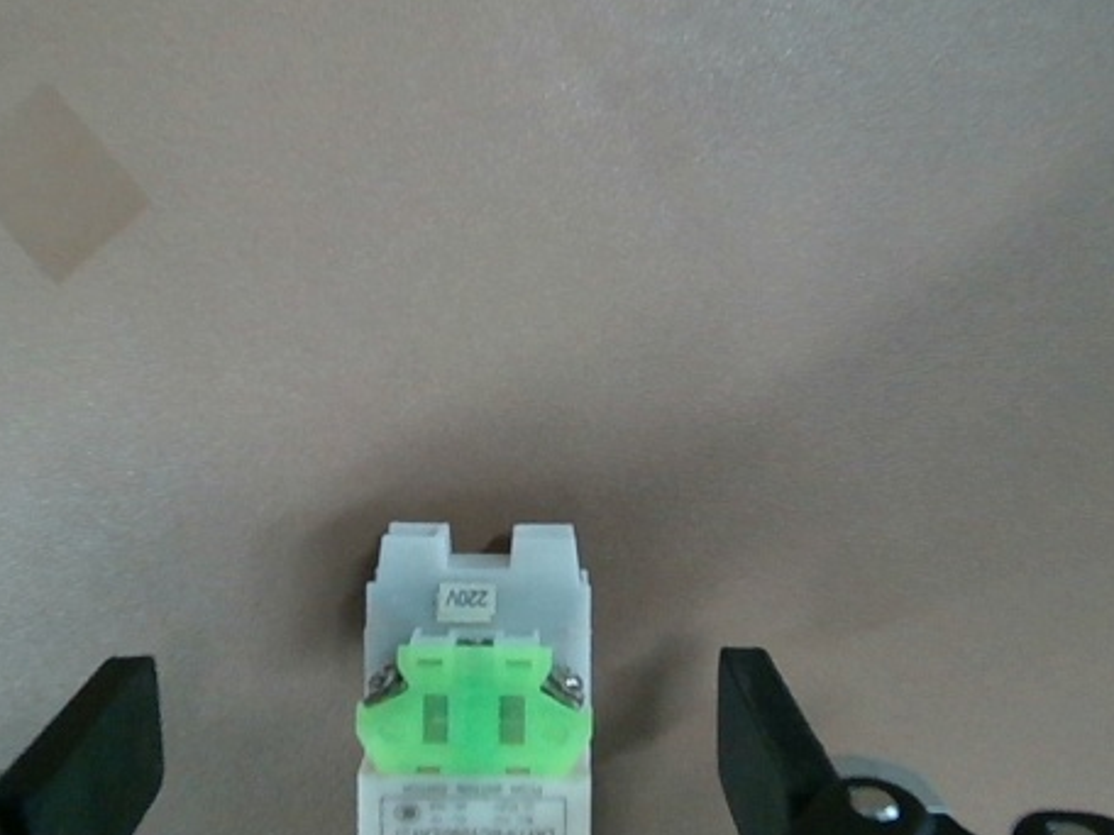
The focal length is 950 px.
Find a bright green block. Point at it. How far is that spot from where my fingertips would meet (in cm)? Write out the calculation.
Where the fingertips would meet: pixel (446, 673), depth ≈ 16.4 cm
Bright green block: pixel (475, 714), depth ≈ 14.6 cm
Forward = object depth − fingertip depth = 14.6 − 16.4 = -1.8 cm
Right of the fingertips ≈ 0.6 cm
Down from the fingertips ≈ -0.1 cm
Total distance = √(forward² + right² + down²) = √((-1.8)² + 0.6² + (-0.1)²) = 1.9 cm
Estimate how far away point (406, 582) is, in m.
0.156
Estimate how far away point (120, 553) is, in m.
0.173
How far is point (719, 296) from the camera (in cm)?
17.1
